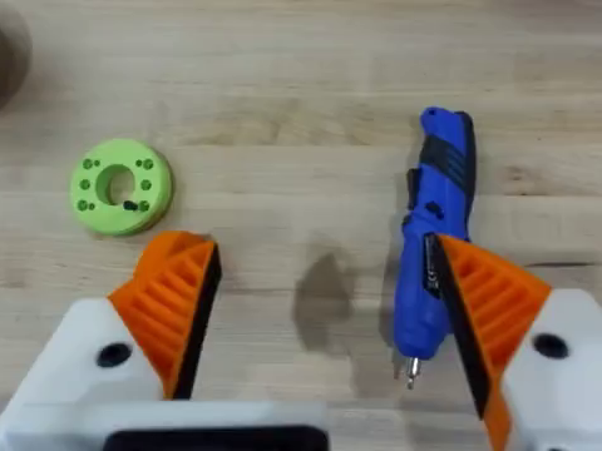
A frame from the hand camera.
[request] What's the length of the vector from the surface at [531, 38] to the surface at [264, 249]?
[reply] 12.2 in
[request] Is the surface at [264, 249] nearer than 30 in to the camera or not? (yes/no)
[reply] Yes
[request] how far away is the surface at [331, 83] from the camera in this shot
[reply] 16.7 in
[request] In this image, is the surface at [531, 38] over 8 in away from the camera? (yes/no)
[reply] Yes
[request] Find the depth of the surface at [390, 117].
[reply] 16.2 in
